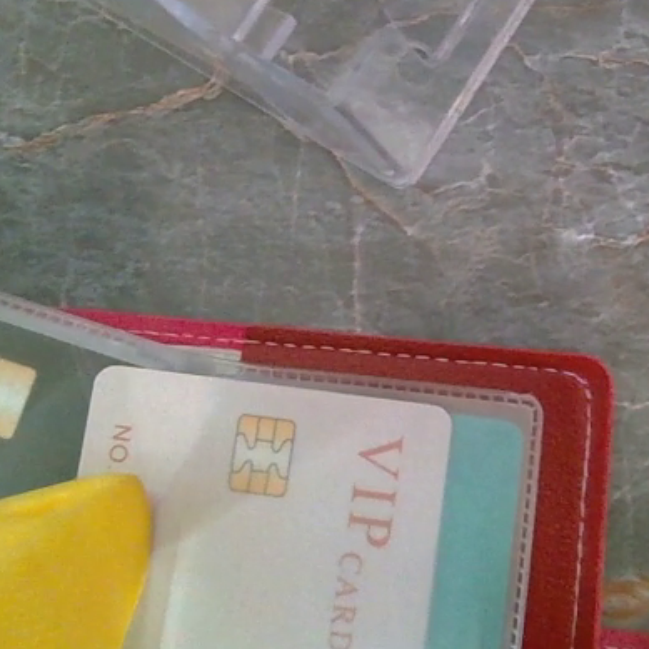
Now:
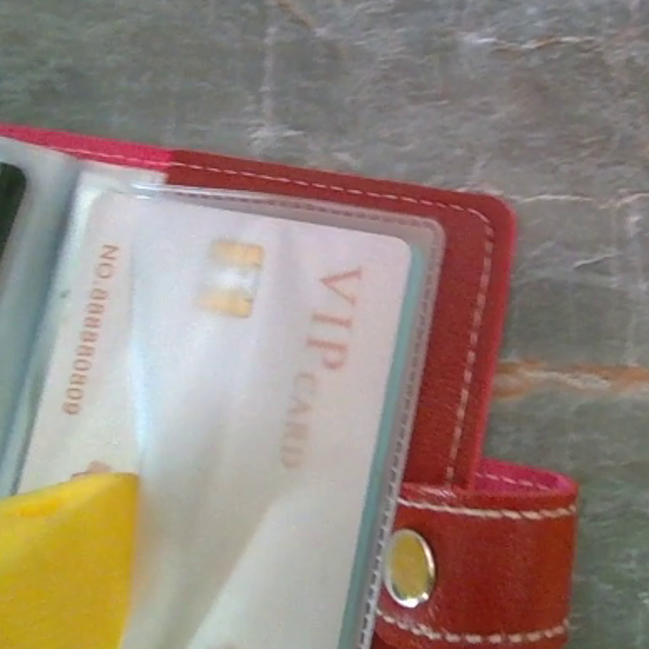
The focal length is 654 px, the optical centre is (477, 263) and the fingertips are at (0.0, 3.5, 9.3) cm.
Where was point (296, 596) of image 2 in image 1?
out of view
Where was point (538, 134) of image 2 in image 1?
[644, 336]
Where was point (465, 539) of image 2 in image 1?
out of view
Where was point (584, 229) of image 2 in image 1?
out of view
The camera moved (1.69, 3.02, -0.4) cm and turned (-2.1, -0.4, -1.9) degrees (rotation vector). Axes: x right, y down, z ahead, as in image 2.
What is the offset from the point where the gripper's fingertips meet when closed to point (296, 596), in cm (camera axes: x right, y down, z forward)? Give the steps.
Match in image 1: out of view, so can't triangulate
Estimated depth ≈ 9.0 cm
Right of the camera = (x - centre x) * depth / focal length = (296 - 477) * 9.0 / 654 = -2.5 cm
Down from the camera = (y - centre y) * depth / focal length = (596 - 263) * 9.0 / 654 = 4.6 cm
Offset = (right, down, depth) - fingertips = (-2.5, 4.6, 9.0) - (0.0, 3.5, 9.3) = (-2.5, 1.1, -0.3) cm
Would the fingertips close on that exact spot? maybe
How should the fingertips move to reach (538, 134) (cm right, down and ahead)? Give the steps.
Match in image 1: (644, 336)
Lens distortion: small
Without the rotation = (644, 336) rotated by (2.1, 0.4, 1.9) degrees = (646, 317)
Disparity in y = 317 - 134 = 183 px
Pixels from centre = 317 - 263 = 54 px
Depth = (focal length * move down - pixels from centre * move ahead) / disparity = (654 * 3.02 - 54 * (-0.4)) / 183 = (1975.08 - (-21.6)) / 183 = 1996.68 / 183 = 10.9 cm
Right of the camera = (x - centre x) * depth / focal length = (538 - 477) * 10.9 / 654 = 1.0 cm
Down from the camera = (y - centre y) * depth / focal length = (134 - 263) * 10.9 / 654 = -2.2 cm
Offset = (right, down, depth) - fingertips = (1.0, -2.2, 10.9) - (0.0, 3.5, 9.3) = (1.0, -5.7, 1.6) cm
Would the fingertips close on that exact spot? no
